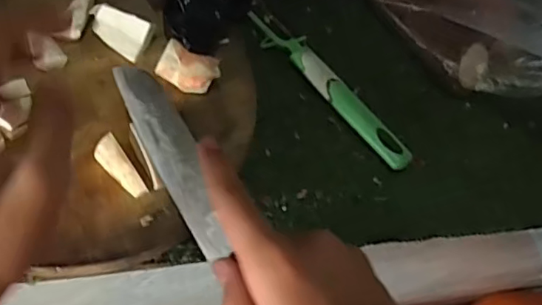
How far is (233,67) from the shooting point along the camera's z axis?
0.40m

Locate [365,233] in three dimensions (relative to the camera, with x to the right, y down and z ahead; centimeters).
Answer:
(5.9, 5.1, 37.6)

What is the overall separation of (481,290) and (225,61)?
0.42 m

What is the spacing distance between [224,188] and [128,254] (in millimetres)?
86

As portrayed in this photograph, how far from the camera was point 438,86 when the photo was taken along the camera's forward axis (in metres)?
0.45

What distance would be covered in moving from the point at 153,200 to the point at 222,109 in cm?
7.9

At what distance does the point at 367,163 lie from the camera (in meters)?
0.40

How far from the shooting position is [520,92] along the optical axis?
0.41 meters

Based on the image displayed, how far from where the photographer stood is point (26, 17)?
15.20 inches

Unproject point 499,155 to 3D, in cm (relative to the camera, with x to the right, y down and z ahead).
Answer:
(16.1, 0.1, 42.7)

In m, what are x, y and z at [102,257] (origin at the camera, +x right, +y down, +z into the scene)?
(-0.098, 0.060, 0.322)

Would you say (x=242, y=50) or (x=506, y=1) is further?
(x=242, y=50)

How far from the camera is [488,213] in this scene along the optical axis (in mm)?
401

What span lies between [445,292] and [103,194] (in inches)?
18.16

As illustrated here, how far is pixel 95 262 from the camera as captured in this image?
0.32 meters

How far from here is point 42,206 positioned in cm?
22.2

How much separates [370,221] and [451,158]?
0.275 ft

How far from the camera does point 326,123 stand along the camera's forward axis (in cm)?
41.1

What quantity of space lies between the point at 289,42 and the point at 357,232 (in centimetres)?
15.0
